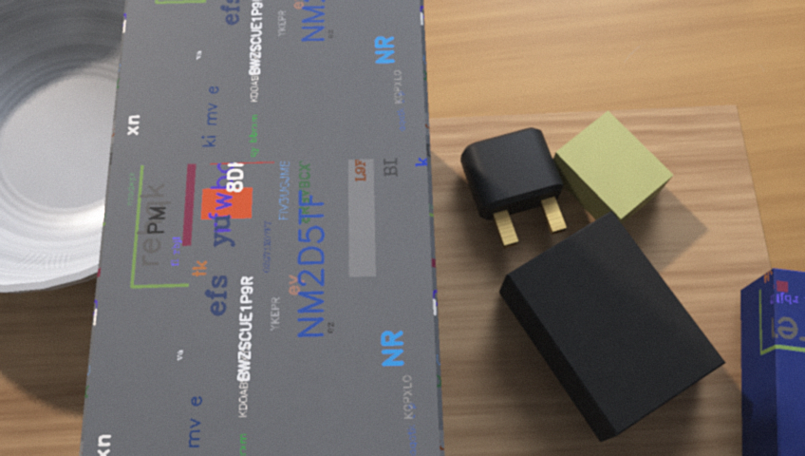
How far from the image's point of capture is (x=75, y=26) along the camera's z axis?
0.384m

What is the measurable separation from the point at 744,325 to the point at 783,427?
5.4cm

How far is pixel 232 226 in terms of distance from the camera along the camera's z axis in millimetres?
143

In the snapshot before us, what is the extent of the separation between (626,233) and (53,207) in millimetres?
250

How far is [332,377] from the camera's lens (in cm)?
13.4

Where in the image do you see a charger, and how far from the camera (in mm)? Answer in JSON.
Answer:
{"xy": [514, 180], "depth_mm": 347}

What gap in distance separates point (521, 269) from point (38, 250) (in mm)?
206

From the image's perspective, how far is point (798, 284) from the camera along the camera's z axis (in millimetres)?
316

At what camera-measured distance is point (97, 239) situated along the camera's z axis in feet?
1.148

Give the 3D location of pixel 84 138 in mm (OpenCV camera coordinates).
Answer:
(-147, -41, 372)

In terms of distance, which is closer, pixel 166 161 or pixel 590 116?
pixel 166 161

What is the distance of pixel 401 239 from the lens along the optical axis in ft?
0.467

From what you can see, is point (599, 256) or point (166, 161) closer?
point (166, 161)

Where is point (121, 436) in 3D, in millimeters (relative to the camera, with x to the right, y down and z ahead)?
(-46, 34, 131)

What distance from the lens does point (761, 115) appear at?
0.381 m

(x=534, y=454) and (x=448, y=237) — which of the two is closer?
(x=534, y=454)

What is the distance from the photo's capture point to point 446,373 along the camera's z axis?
1.113ft

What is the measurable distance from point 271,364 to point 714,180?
29.0cm
